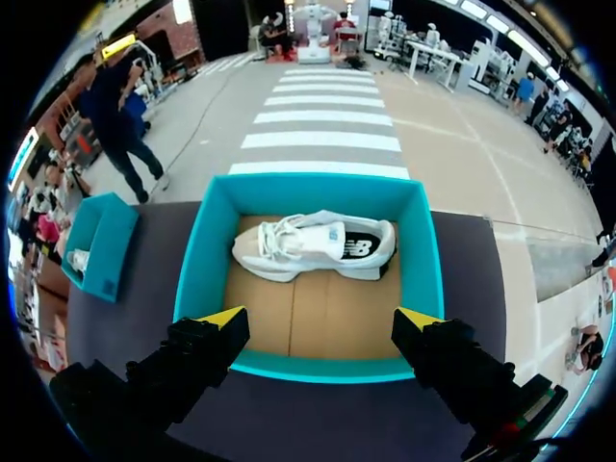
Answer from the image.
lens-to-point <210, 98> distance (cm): 236
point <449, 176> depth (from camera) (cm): 152
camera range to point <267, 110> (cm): 201
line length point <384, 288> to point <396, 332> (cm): 28
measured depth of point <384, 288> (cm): 37
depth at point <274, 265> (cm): 33
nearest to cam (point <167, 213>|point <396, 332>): point <396, 332>
